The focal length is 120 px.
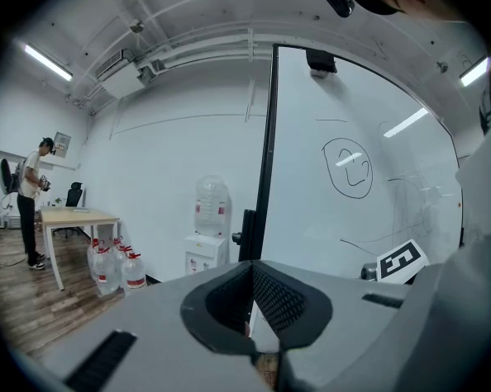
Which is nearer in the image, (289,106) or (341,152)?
(341,152)

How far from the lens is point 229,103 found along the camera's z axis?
1.285m

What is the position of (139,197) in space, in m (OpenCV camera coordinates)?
(-1.370, 0.013, 1.336)

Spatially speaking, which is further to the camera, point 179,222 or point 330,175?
point 179,222

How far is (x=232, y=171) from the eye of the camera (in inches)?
45.92

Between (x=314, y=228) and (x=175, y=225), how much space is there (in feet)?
4.365

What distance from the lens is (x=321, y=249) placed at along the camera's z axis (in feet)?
0.667

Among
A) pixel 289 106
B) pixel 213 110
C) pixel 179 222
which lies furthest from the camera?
pixel 213 110

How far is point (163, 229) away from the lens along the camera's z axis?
121.8 cm

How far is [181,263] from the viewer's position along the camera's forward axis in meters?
1.140

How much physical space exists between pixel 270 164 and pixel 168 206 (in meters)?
1.351

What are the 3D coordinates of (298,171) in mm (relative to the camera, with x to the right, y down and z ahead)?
(100, -47, 222)

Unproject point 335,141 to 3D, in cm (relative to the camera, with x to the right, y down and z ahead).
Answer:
(19.0, -11.9, 21.7)

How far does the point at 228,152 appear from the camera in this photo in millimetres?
1200

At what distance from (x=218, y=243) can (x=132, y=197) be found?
143.2cm

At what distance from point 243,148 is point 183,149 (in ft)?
2.300

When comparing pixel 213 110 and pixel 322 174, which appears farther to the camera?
pixel 213 110

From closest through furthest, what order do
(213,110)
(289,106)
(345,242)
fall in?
(345,242) < (289,106) < (213,110)

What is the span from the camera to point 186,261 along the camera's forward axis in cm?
91.4

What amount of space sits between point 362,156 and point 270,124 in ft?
0.705

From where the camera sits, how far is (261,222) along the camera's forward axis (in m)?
0.222

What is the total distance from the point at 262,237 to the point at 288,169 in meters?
0.136

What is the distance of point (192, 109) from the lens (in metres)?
1.352
